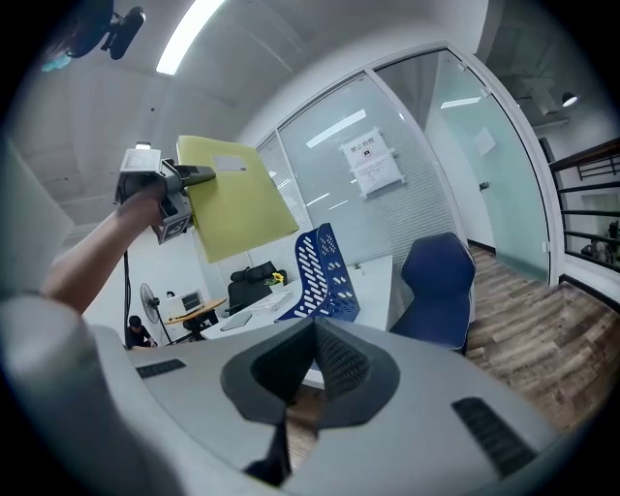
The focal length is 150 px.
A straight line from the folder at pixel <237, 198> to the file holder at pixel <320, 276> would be 33 cm long.
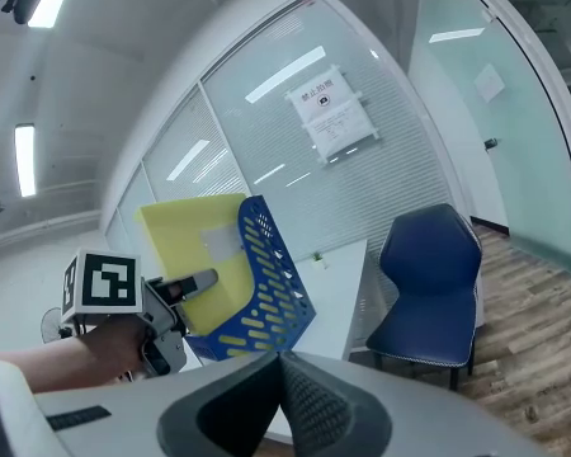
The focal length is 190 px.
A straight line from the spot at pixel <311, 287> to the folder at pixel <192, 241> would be 47 cm long.
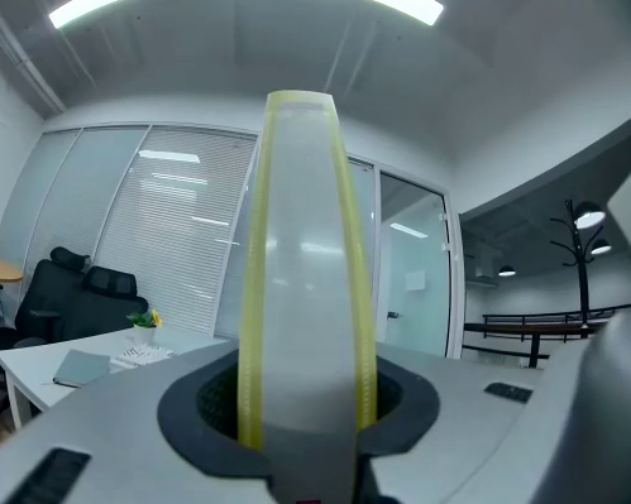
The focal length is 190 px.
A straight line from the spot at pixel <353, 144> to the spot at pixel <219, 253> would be 154 cm long.
